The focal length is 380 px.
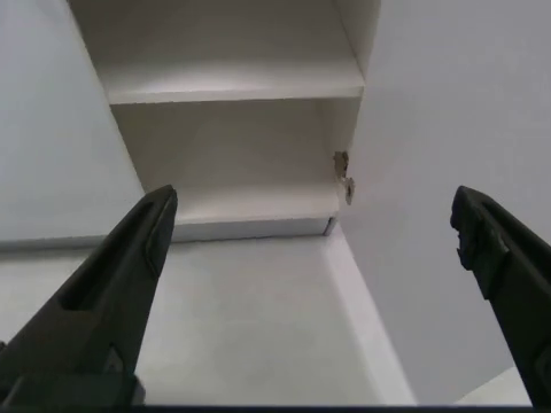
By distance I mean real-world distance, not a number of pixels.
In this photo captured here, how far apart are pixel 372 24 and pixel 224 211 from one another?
402 mm

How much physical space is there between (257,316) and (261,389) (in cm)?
13.1

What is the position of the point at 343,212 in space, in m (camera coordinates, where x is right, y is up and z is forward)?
(0.128, -0.012, 0.701)

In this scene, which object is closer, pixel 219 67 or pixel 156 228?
pixel 156 228

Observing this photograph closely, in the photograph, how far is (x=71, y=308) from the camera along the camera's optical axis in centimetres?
7.7

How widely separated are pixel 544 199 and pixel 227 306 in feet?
1.934

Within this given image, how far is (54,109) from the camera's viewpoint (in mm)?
537

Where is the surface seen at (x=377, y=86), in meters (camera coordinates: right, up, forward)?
(0.137, 0.162, 0.499)

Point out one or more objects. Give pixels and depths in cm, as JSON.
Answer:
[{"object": "open cabinet", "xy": [231, 137], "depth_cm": 81.0}]

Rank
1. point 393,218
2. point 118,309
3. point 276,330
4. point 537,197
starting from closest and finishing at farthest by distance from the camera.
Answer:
1. point 118,309
2. point 537,197
3. point 393,218
4. point 276,330

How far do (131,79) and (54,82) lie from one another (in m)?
0.096

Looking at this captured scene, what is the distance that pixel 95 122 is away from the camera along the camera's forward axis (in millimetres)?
551

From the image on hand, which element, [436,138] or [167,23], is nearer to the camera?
[436,138]

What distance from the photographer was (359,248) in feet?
2.124

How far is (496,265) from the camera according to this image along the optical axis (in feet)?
0.306

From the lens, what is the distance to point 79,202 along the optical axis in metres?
0.675

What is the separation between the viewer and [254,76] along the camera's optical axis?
520 millimetres

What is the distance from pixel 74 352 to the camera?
0.213ft
